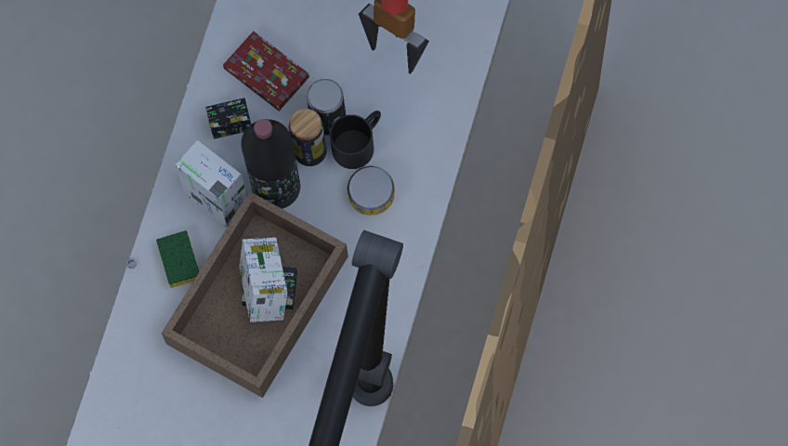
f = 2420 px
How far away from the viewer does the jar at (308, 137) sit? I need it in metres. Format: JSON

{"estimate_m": 4.25}

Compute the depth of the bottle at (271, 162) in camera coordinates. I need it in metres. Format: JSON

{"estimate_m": 4.14}

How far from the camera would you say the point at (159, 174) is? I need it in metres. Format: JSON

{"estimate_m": 4.40}

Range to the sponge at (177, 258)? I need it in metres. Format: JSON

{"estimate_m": 4.32}

